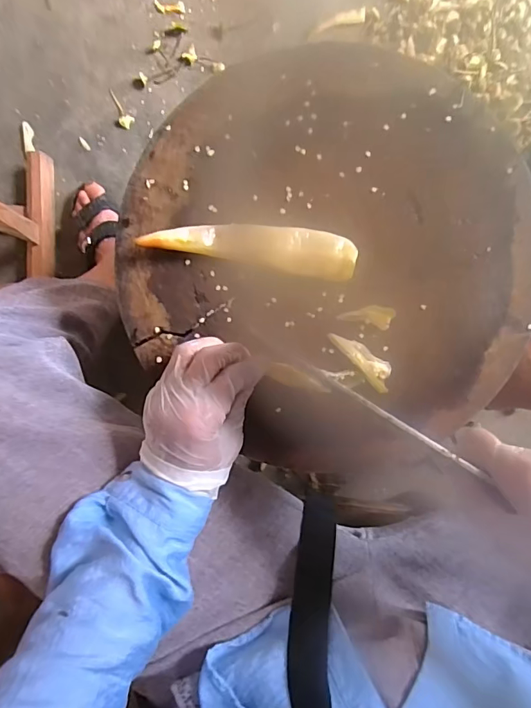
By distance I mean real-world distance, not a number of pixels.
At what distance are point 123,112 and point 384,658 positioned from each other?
2.742 feet

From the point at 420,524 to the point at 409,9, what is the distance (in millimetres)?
773

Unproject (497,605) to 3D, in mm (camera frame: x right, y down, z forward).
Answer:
(193, 209, 374)

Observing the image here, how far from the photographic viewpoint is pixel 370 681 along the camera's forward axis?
0.986 feet

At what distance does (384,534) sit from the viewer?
0.426 meters

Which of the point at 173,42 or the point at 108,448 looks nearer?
the point at 108,448

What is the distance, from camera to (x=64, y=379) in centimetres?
38.3

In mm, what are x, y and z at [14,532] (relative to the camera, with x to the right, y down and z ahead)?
(-179, 128, 321)

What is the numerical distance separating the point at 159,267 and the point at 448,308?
9.71 inches

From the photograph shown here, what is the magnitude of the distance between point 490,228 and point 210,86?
26.3cm

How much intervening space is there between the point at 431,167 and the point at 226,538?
363 millimetres

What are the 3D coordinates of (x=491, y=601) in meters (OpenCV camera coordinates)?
(0.189, 0.207, 0.376)

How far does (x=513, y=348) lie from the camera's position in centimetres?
37.7

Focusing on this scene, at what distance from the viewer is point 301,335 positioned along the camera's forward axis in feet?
1.253

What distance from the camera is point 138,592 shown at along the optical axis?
0.299 metres

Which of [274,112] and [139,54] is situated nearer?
[274,112]

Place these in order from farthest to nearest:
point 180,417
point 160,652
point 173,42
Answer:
point 173,42, point 160,652, point 180,417

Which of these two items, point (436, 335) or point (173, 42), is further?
point (173, 42)

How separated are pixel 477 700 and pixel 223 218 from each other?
15.53 inches

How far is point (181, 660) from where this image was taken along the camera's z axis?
35.1 cm

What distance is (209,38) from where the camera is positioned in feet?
2.466

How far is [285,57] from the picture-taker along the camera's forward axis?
373mm

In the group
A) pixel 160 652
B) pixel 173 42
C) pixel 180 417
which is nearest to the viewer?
pixel 180 417
